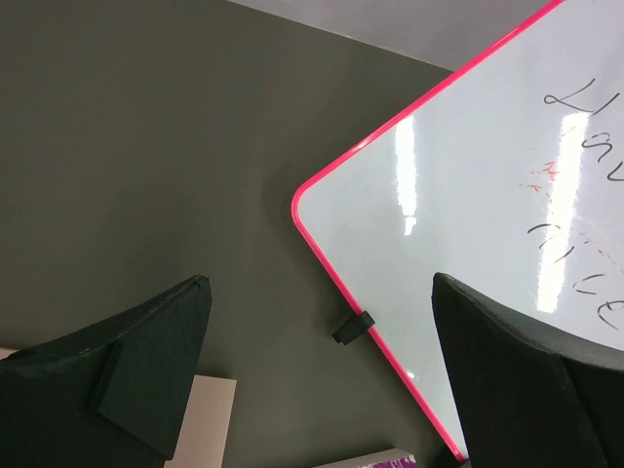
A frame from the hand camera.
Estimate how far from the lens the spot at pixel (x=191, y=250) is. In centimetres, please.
31

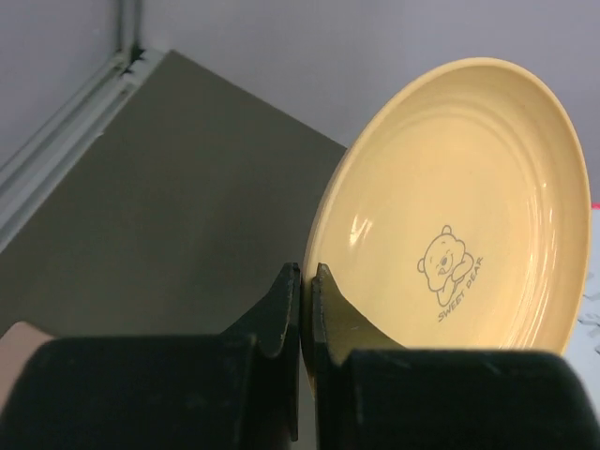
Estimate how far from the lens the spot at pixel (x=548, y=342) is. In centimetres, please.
22

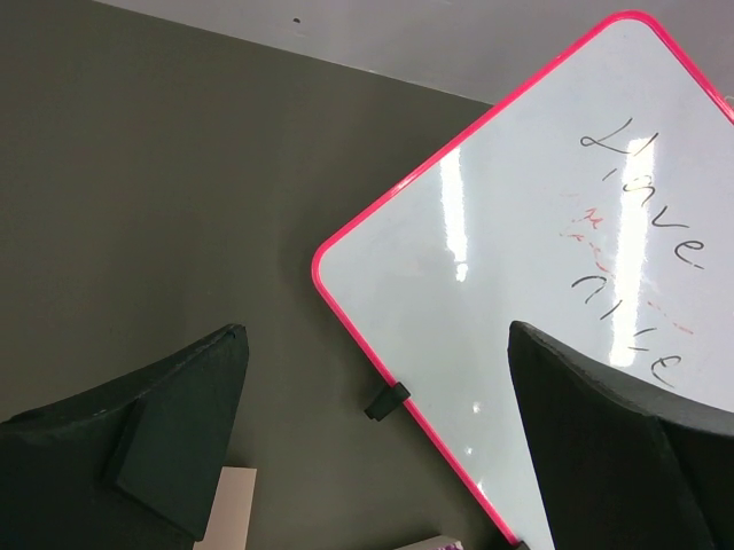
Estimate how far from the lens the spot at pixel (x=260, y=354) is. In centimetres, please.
33

